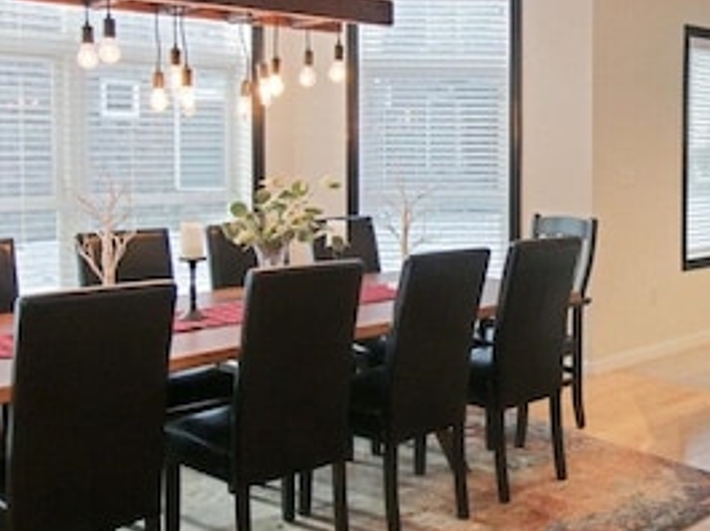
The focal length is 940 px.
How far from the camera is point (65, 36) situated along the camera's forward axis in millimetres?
5060

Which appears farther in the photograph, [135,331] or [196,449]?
[196,449]

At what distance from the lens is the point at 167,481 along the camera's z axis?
3.43 m

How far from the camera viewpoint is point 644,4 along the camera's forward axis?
563cm

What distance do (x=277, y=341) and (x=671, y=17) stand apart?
13.4 ft

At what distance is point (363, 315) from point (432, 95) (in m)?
2.40

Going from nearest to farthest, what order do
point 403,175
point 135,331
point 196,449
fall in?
point 135,331 → point 196,449 → point 403,175

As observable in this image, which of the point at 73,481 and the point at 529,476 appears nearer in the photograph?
the point at 73,481

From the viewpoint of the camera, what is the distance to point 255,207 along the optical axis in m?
3.90

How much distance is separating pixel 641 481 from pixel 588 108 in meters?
2.44

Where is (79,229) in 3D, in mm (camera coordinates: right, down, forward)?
(-1392, -201, 5212)

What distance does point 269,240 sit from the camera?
3679 mm

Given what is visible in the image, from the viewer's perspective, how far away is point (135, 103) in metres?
5.29

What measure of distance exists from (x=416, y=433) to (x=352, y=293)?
27.0 inches

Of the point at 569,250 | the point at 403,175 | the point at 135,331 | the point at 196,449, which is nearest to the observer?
the point at 135,331

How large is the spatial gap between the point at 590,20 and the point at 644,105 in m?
0.71

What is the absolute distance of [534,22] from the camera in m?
5.46

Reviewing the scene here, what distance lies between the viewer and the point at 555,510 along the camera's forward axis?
11.7 ft

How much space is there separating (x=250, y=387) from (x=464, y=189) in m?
3.04

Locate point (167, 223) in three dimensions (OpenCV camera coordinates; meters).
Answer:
(-1.00, -0.24, 5.48)

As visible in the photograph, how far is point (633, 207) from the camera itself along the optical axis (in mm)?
5740

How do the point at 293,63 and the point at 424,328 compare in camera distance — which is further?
the point at 293,63

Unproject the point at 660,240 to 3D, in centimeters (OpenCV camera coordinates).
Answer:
(201, -16, 593)
